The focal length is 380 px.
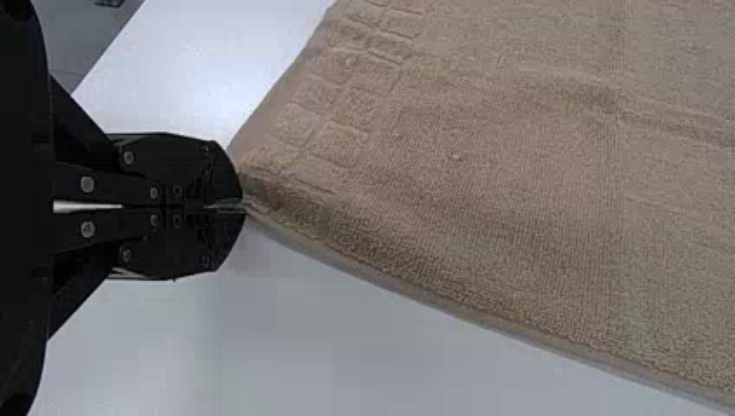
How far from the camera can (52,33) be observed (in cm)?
150.7

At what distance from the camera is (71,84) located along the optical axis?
1.394 m

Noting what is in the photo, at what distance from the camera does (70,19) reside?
152.6 cm

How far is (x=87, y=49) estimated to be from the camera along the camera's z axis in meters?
1.454

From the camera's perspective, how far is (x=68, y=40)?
4.866 feet

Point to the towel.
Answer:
[519, 191]

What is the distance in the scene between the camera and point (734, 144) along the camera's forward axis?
26.0 cm
